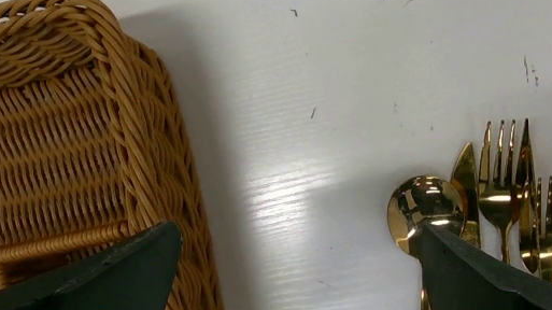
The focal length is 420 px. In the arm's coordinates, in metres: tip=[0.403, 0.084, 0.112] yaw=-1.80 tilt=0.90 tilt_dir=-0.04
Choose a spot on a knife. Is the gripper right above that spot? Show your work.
Knife: at (463, 179)
Spot straight below the gripper: (344, 214)
Offset right in the picture ≈ 0.064 m
Offset up in the picture ≈ 0.020 m
Picture right, in the arm's axes = (cos(yaw), sin(yaw)) = (cos(-1.80), sin(-1.80)) = (-0.227, -0.974)
Picture up, in the arm's axes = (-sin(yaw), cos(yaw)) = (0.974, -0.227)
Move = offset right · picture right + offset up · picture up = 0.064 · (-0.227, -0.974) + 0.020 · (0.974, -0.227) = (0.005, -0.067) m
Target = tip + move = (0.403, 0.084) + (0.005, -0.067) = (0.408, 0.017) m
Distance to move = √(0.005² + (-0.067)²) = 0.067 m
Lined up (within 0.02 m)? 0.067 ≥ 0.02, so no
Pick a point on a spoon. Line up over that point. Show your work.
Spoon: at (423, 200)
Spot straight below the gripper: (344, 214)
Offset right in the picture ≈ 0.043 m
Offset up in the picture ≈ 0.010 m
Picture right, in the arm's axes = (cos(yaw), sin(yaw)) = (cos(-1.80), sin(-1.80)) = (-0.227, -0.974)
Picture up, in the arm's axes = (-sin(yaw), cos(yaw)) = (0.974, -0.227)
Move = offset right · picture right + offset up · picture up = 0.043 · (-0.227, -0.974) + 0.010 · (0.974, -0.227) = (0.000, -0.044) m
Target = tip + move = (0.403, 0.084) + (0.000, -0.044) = (0.403, 0.040) m
Distance to move = √(0.000² + (-0.044)²) = 0.044 m
Lined up before the move (within 0.02 m)? 0.044 ≥ 0.02, so no
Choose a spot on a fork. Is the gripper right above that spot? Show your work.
Fork: at (499, 209)
Spot straight below the gripper: (344, 214)
Offset right in the picture ≈ 0.082 m
Offset up in the picture ≈ 0.005 m
Picture right, in the arm's axes = (cos(yaw), sin(yaw)) = (cos(-1.80), sin(-1.80)) = (-0.227, -0.974)
Picture up, in the arm's axes = (-sin(yaw), cos(yaw)) = (0.974, -0.227)
Move = offset right · picture right + offset up · picture up = 0.082 · (-0.227, -0.974) + 0.005 · (0.974, -0.227) = (-0.014, -0.081) m
Target = tip + move = (0.403, 0.084) + (-0.014, -0.081) = (0.389, 0.003) m
Distance to move = √((-0.014)² + (-0.081)²) = 0.082 m
Lined up (within 0.02 m)? 0.082 ≥ 0.02, so no
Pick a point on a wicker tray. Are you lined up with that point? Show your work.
Wicker tray: at (75, 155)
Spot straight below the gripper: (344, 214)
Offset right in the picture ≈ -0.173 m
Offset up in the picture ≈ 0.036 m
Picture right, in the arm's axes = (cos(yaw), sin(yaw)) = (cos(-1.80), sin(-1.80)) = (-0.227, -0.974)
Picture up, in the arm's axes = (-sin(yaw), cos(yaw)) = (0.974, -0.227)
Move = offset right · picture right + offset up · picture up = -0.173 · (-0.227, -0.974) + 0.036 · (0.974, -0.227) = (0.074, 0.160) m
Target = tip + move = (0.403, 0.084) + (0.074, 0.160) = (0.477, 0.244) m
Distance to move = √(0.074² + 0.160²) = 0.176 m
Lined up (within 0.02 m)? 0.176 ≥ 0.02, so no
